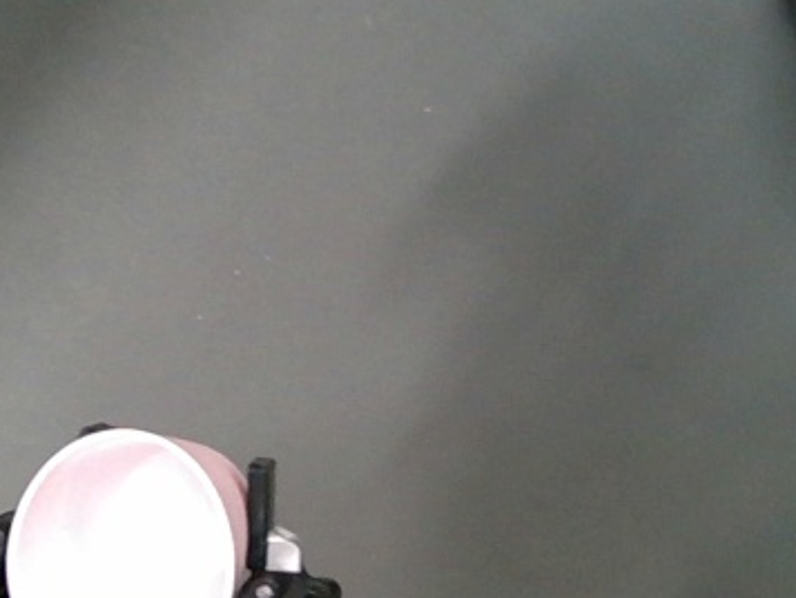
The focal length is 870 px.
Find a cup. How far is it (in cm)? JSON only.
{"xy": [128, 536], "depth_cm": 29.7}
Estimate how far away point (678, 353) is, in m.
0.59
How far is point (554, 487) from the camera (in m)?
0.63
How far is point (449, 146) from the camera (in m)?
0.56
